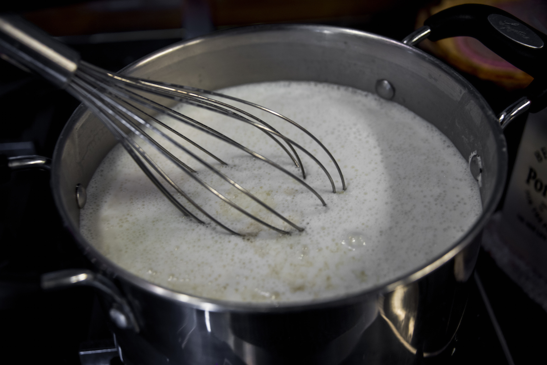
the pot rim or the whisk wire loop @ (216, 134) nearer camera = the pot rim
greater camera distance (the spot at pixel (100, 94), the spot at pixel (192, 66)) = the spot at pixel (192, 66)
direct distance the whisk wire loop @ (216, 134)–the pot rim @ (287, 305) = 129 mm
the pot handle rivet @ (476, 167) distance to camera = 468 mm
